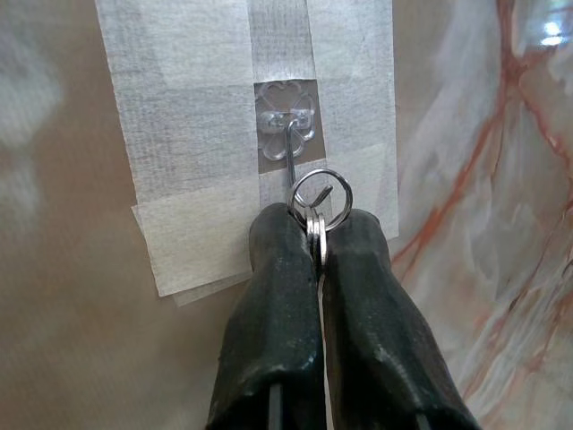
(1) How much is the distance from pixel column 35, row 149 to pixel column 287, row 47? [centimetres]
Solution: ~6.9cm
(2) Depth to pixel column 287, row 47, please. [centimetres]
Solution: Around 10.4cm.
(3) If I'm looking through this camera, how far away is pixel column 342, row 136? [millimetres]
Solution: Pixel column 342, row 136 sits about 125mm away.
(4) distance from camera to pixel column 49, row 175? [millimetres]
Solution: Depth: 81mm.
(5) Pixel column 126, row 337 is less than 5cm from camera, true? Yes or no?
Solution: no
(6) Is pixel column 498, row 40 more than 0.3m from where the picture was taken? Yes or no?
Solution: no
